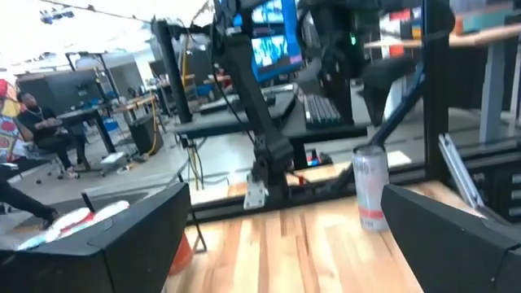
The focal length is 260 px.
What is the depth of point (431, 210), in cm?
8.0
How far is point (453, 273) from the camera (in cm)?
7.2
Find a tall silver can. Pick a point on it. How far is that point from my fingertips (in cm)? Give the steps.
Where the fingertips would meet: at (287, 195), depth: about 11.0 cm
Tall silver can: at (369, 157), depth: about 43.6 cm
Forward = object depth - fingertip depth = 43.6 - 11.0 = 32.6 cm
Right of the fingertips: about 16.8 cm
Down from the fingertips: about -0.5 cm
Straight-line distance = sqrt(forward^2 + right^2 + down^2) = sqrt(32.6^2 + 16.8^2 + (-0.5)^2) = 36.7 cm
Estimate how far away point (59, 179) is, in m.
4.049
